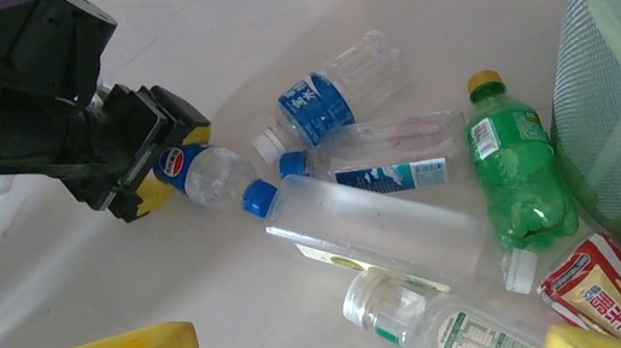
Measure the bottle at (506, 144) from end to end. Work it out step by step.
True span ~ 15.9 cm
Edge pixels: (478, 73), (546, 247)
Span in pixels = sqrt((546 - 478)**2 + (247 - 73)**2) = 187 px
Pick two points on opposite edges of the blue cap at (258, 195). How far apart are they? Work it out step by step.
True span ~ 2.9 cm
Edge pixels: (250, 212), (265, 182)
Span in pixels = sqrt((265 - 250)**2 + (212 - 182)**2) = 34 px
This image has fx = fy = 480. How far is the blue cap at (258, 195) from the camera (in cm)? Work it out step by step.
Distance from the camera = focal length * true span / span in pixels = 480 * 2.9 / 34 = 40.9 cm
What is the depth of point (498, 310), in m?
0.355
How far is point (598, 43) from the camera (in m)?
0.240
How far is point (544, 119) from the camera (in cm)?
42.7
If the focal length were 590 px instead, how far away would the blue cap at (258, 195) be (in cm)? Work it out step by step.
Distance from the camera = focal length * true span / span in pixels = 590 * 2.9 / 34 = 50.3 cm
